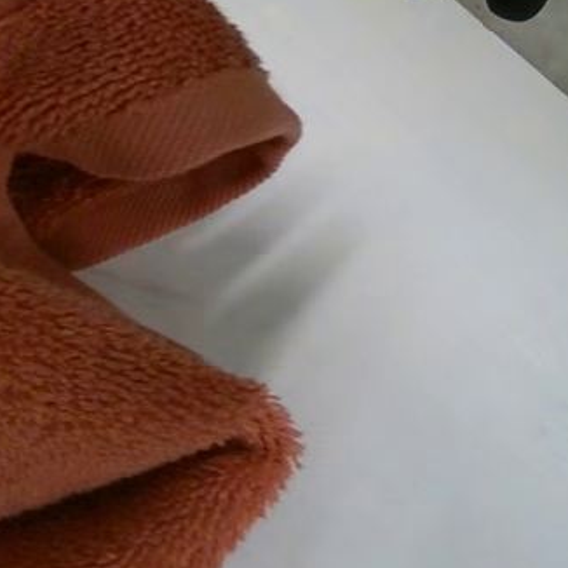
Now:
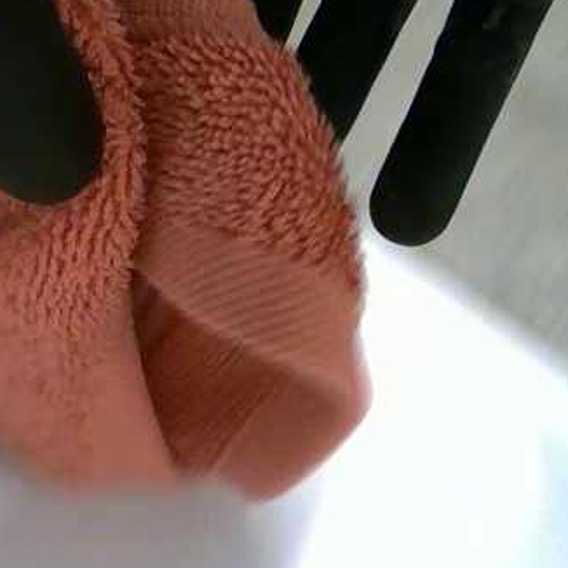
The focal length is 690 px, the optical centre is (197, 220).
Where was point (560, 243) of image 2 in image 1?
out of view
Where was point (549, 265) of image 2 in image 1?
out of view
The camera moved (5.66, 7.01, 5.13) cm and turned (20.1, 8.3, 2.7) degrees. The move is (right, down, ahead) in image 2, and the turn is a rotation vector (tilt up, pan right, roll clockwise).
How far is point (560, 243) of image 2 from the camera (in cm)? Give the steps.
Same point in image 1: out of view, so can't triangulate
Depth by eye ≈ 53.4 cm
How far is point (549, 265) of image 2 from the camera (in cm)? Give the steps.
Same point in image 1: out of view, so can't triangulate
Depth by eye ≈ 53.9 cm
